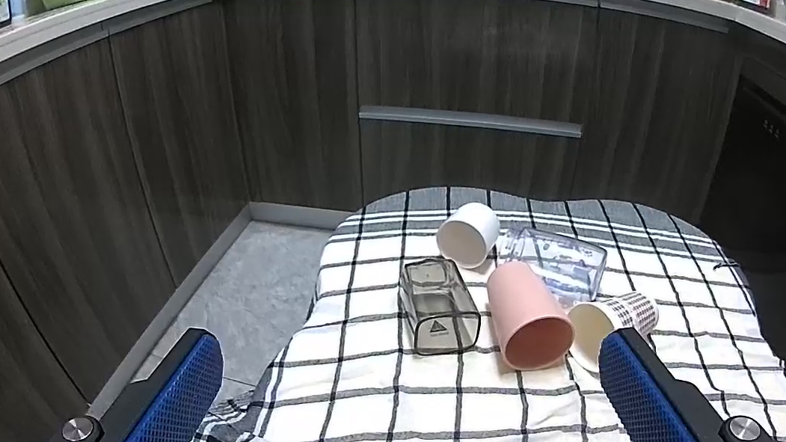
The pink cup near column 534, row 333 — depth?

About 43.7 centimetres.

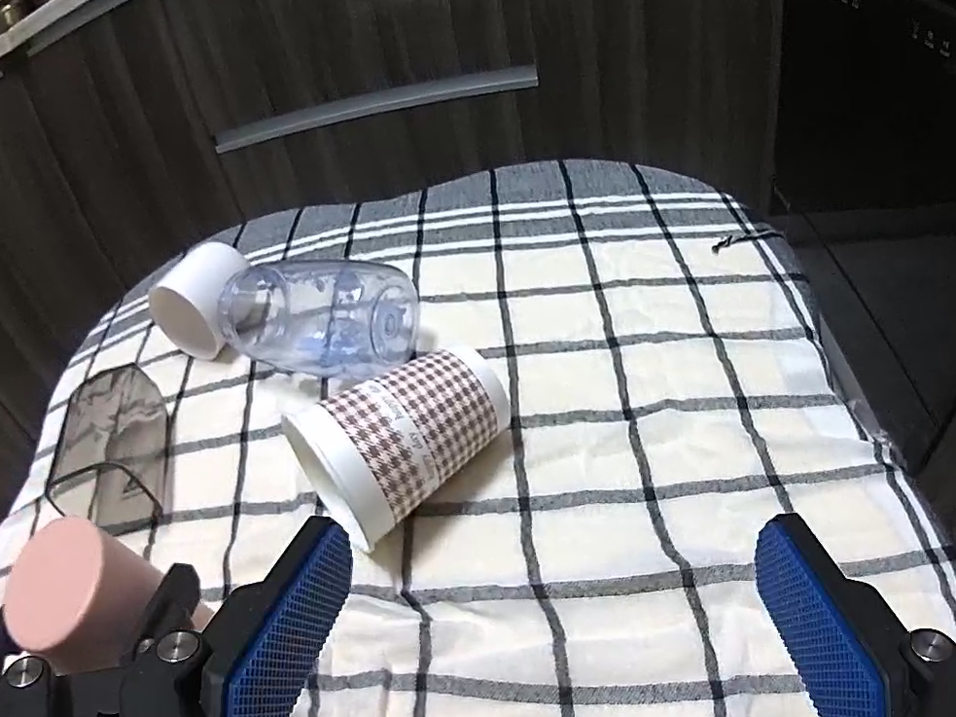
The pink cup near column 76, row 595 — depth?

About 14.2 centimetres.

